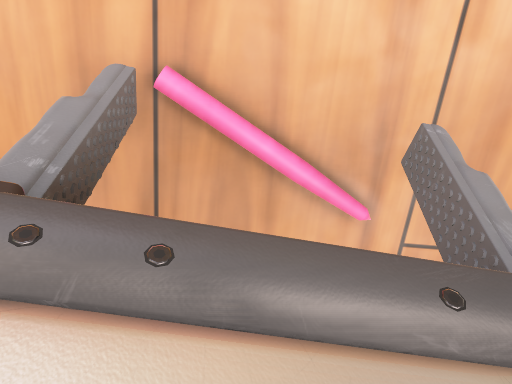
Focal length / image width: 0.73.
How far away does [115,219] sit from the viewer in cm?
6.4

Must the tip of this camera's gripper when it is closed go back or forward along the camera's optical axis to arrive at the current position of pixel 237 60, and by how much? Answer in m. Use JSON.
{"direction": "forward", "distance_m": 0.029}

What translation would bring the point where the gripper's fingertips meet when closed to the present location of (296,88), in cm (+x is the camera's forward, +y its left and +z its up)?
(3.4, -1.1, 2.1)

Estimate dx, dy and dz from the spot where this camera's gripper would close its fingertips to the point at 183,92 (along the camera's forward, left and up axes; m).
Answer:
(0.023, 0.042, 0.016)

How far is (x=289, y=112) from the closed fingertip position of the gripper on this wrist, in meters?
0.04

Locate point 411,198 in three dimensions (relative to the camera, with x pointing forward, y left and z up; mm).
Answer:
(205, -85, -4)

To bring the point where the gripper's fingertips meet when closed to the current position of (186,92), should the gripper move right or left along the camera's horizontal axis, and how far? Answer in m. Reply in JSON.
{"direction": "left", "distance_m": 0.041}

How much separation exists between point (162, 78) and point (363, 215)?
0.12m

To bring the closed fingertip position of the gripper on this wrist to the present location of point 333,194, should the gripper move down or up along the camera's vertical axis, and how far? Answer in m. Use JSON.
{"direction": "down", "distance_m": 0.031}

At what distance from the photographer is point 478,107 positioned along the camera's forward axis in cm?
18.7

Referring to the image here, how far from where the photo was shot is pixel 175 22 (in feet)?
0.56

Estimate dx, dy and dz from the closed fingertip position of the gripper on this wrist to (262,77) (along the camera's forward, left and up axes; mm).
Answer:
(32, 6, 26)

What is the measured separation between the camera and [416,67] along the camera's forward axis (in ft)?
0.59

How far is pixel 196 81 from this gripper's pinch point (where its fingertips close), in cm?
5.5

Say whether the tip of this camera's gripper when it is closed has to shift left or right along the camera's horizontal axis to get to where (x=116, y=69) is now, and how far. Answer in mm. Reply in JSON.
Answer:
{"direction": "left", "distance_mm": 58}

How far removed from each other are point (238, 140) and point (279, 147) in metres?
0.02

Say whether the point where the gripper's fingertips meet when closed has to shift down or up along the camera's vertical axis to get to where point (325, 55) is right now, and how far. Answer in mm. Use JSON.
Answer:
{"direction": "up", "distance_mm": 35}

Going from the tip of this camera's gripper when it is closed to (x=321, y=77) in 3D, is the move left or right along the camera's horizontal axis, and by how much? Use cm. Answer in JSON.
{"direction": "right", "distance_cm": 2.3}

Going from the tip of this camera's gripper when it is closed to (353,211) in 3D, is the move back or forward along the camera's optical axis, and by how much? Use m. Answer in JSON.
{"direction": "forward", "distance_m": 0.047}
